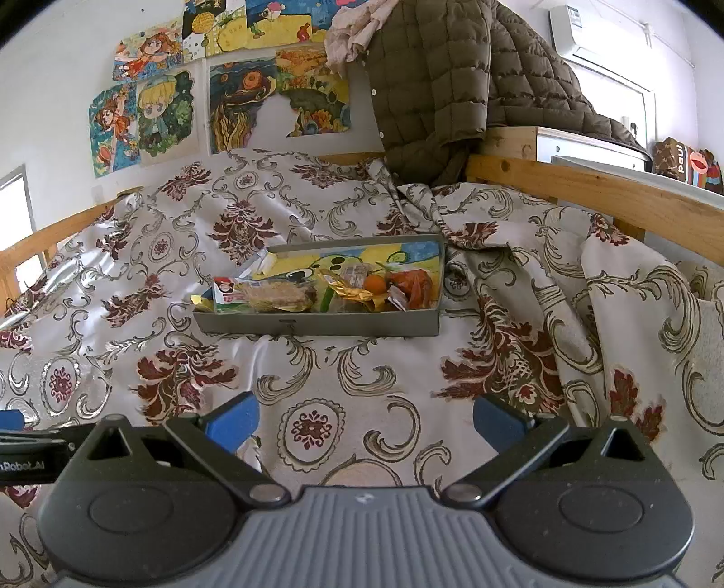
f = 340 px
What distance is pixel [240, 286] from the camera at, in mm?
roughly 524 mm
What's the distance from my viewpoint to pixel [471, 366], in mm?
roughly 324 mm
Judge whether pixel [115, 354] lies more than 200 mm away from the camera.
yes
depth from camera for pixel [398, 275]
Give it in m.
roughly 0.450 m
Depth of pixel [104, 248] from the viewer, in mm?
roughly 605 mm
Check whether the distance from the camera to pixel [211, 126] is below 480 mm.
no
